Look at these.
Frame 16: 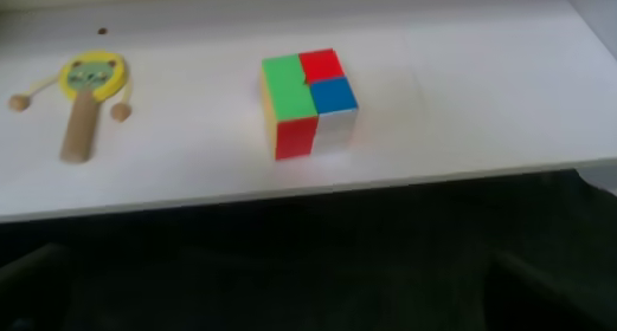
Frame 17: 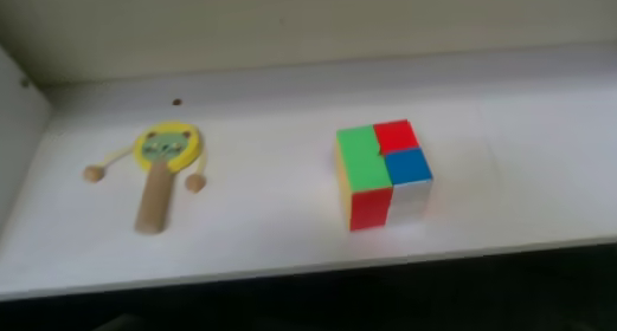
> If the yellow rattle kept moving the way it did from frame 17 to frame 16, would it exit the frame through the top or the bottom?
The top
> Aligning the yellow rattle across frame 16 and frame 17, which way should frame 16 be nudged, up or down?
Down
